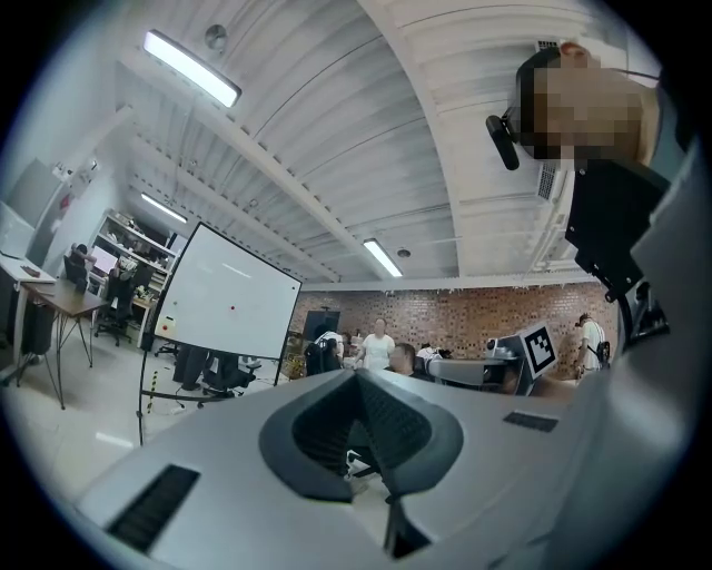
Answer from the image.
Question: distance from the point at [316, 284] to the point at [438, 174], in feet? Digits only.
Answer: 15.5

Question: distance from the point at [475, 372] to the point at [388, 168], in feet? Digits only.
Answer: 6.9

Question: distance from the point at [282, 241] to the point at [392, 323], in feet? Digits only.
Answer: 10.3

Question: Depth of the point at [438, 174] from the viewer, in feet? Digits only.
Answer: 5.4

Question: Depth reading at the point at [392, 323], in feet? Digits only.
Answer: 12.0

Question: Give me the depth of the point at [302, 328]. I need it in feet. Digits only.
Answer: 16.5

